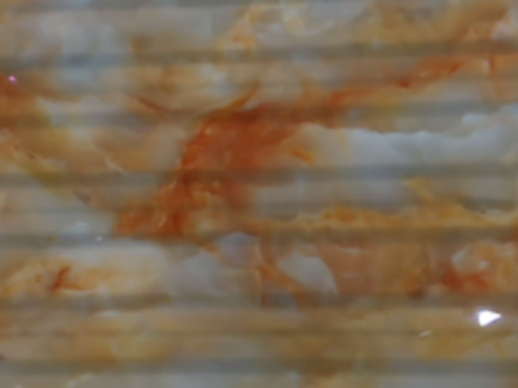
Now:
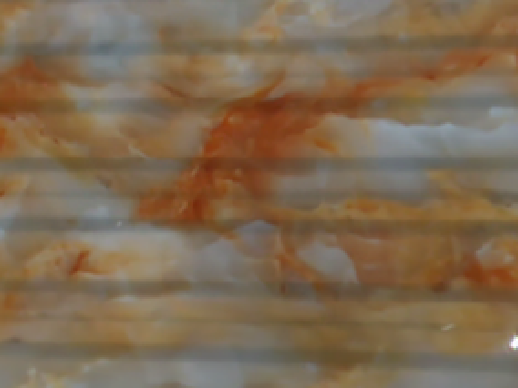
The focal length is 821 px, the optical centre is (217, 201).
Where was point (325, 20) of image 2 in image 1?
[299, 29]
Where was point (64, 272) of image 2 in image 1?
[45, 289]
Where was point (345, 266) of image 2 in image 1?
[324, 276]
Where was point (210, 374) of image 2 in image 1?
[195, 386]
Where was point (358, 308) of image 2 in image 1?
[338, 317]
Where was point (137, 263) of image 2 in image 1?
[118, 278]
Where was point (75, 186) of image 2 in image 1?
[53, 202]
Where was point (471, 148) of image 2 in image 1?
[445, 155]
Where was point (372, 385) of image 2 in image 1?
out of view
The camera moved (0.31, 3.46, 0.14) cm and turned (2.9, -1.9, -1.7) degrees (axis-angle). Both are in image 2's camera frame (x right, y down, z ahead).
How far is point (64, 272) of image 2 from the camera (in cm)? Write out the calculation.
In image 1: (45, 289)
Lens distortion: small
Without the rotation = (45, 289) rotated by (-2.9, 1.9, 1.7) degrees = (69, 326)
Parallax in y = 326 − 272 = 54 px
Pixels from centre = 326 − 201 = 125 px
Depth = (focal length × move down − pixels from centre × move ahead) ÷ parallax = (821 × 3.46 − 125 × 0.14) ÷ 54 = (2840.66 − 17.5) ÷ 54 = 2823.16 ÷ 54 = 52.3 cm
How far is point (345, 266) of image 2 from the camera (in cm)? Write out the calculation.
In image 1: (324, 276)
Lens distortion: small
Without the rotation = (324, 276) rotated by (-2.9, 1.9, 1.7) degrees = (350, 322)
Parallax in y = 322 − 266 = 56 px
Pixels from centre = 322 − 201 = 121 px
Depth = (focal length × move down − pixels from centre × move ahead) ÷ parallax = (821 × 3.46 − 121 × 0.14) ÷ 56 = (2840.66 − 16.94) ÷ 56 = 2823.72 ÷ 56 = 50.4 cm
